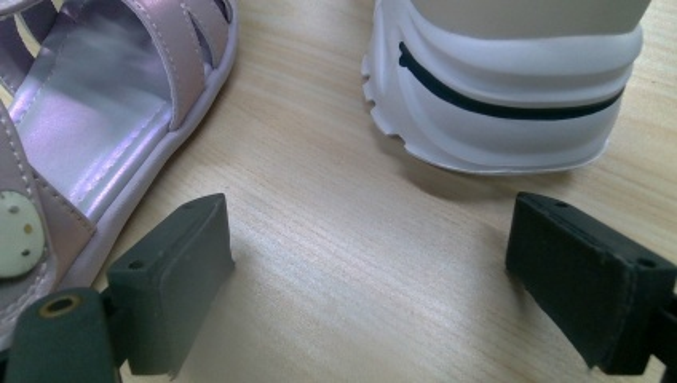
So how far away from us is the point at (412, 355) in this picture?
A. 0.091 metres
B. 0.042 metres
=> A
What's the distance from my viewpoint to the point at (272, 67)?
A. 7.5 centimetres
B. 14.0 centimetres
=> B
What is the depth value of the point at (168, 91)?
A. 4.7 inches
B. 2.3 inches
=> A
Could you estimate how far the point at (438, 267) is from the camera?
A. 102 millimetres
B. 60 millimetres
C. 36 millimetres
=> A
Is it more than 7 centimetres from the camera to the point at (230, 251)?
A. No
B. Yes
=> B
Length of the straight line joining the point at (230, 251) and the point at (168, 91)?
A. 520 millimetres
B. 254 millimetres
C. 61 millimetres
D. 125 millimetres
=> C
